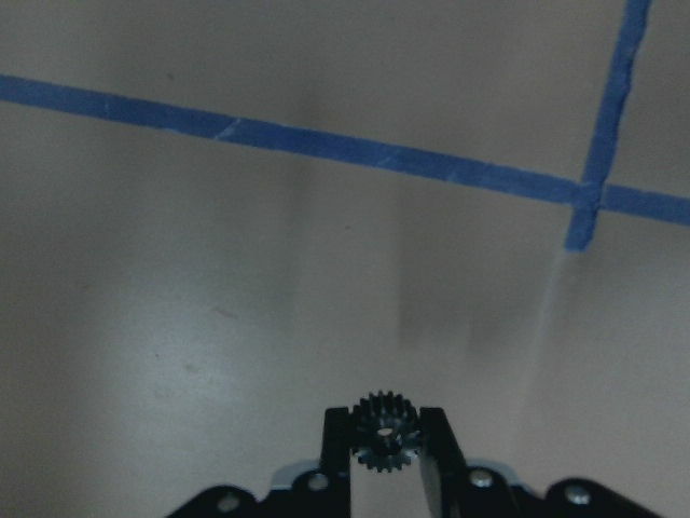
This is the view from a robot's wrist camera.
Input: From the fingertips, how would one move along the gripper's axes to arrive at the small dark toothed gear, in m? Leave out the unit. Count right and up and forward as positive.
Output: (0.000, 0.008, -0.008)
